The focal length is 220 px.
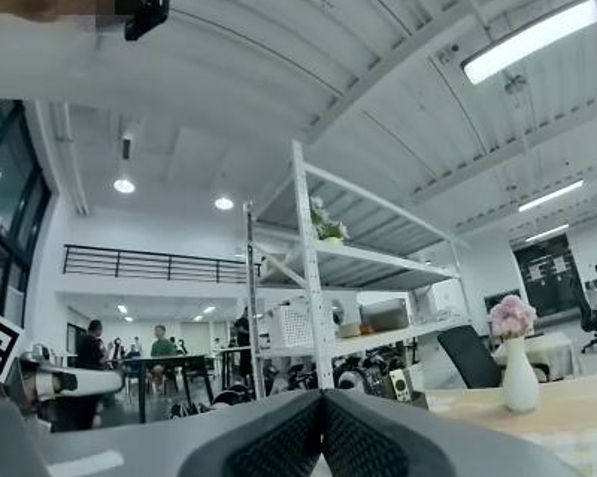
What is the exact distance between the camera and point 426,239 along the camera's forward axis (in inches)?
83.69

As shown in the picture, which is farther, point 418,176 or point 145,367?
point 418,176

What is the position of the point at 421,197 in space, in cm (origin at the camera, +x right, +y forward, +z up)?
(179.1, 307.8, 65.8)

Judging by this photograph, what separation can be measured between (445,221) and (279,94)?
12.936 ft

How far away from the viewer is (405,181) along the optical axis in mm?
2947

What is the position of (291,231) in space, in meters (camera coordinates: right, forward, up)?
(-0.051, 1.706, 0.051)

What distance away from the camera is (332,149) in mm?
2412

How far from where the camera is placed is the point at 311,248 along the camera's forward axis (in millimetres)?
903

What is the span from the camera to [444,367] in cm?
139.7

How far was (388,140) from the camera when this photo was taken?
2.310m

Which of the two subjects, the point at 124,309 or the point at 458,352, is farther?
the point at 124,309

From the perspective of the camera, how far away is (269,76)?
1651mm

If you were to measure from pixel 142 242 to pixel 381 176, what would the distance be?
6.602 m

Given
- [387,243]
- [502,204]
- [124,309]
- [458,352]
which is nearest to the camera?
[458,352]

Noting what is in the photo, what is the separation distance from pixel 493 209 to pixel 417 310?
3.210 metres

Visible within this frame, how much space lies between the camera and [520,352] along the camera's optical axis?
0.380 metres

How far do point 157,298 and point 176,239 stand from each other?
1875mm

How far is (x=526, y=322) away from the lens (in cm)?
38.1

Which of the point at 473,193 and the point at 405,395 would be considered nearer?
the point at 405,395

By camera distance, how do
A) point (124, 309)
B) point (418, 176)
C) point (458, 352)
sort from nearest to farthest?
point (458, 352)
point (418, 176)
point (124, 309)

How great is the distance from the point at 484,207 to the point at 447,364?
3.648 metres

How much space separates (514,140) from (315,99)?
8.238 feet

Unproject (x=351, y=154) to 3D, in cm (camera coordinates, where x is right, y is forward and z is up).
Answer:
(57.5, 248.2, 95.9)
